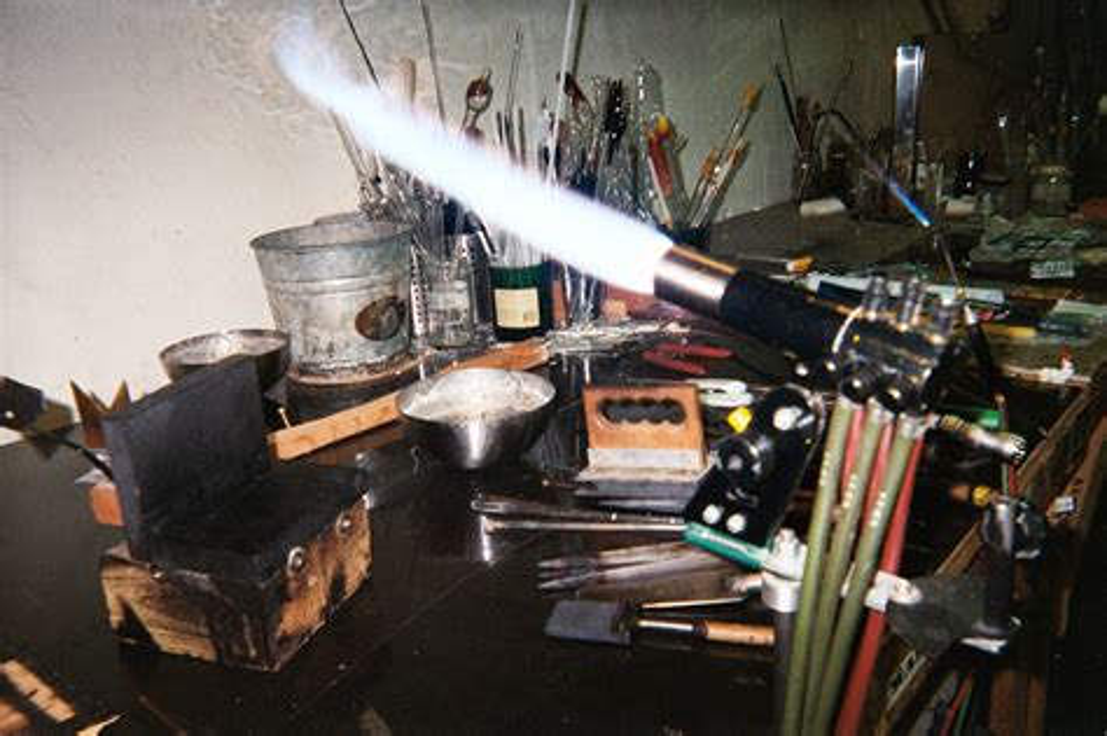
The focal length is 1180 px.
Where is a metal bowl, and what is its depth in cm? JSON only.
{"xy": [477, 414], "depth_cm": 123.7}
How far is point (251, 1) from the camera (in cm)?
149.3
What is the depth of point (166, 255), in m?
1.464
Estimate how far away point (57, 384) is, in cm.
138.2
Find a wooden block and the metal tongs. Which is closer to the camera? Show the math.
Wooden block: pixel (239, 601), depth ≈ 87.4 cm
Metal tongs: pixel (650, 575), depth ≈ 96.8 cm
Depths: 87.4 < 96.8
Closer: wooden block
